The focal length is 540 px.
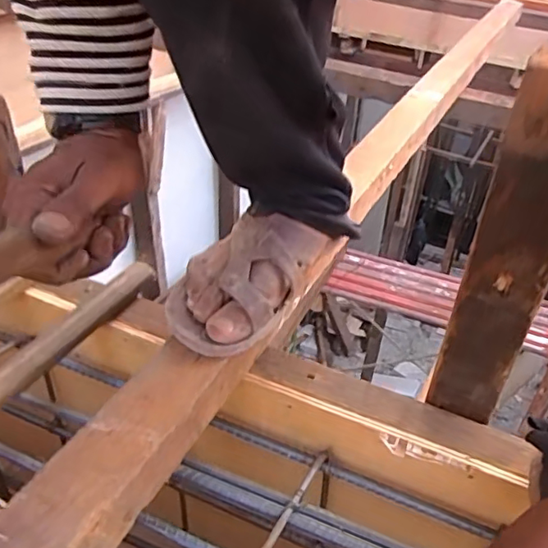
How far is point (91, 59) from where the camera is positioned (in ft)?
1.274

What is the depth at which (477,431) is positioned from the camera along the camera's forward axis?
18.61 inches

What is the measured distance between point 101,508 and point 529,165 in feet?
1.221

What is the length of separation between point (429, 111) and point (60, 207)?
30.64 inches

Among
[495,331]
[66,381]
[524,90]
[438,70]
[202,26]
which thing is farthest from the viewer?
[438,70]

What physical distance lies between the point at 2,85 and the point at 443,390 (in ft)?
5.497

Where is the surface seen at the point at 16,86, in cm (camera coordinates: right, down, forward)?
(-74.2, -53.9, 174.4)

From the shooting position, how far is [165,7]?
308 millimetres

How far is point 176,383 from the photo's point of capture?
1.471 ft

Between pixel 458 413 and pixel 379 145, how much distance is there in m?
0.613

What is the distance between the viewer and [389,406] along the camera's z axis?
0.497 meters

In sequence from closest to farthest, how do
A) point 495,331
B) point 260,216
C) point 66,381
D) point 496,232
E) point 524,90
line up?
point 524,90 < point 496,232 < point 495,331 < point 260,216 < point 66,381

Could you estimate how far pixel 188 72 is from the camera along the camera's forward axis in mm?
342

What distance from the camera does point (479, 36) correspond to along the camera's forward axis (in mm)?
1313

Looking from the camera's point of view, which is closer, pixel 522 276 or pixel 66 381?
pixel 522 276

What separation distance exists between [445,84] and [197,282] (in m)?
0.757

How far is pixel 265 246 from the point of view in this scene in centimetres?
50.7

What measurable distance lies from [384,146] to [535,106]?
2.160ft

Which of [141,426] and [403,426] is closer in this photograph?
[141,426]

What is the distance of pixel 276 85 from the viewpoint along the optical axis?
1.240 ft

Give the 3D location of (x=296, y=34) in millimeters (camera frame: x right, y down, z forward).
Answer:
(16, -147, 355)

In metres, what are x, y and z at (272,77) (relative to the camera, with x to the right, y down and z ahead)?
(0.001, -0.126, 0.370)
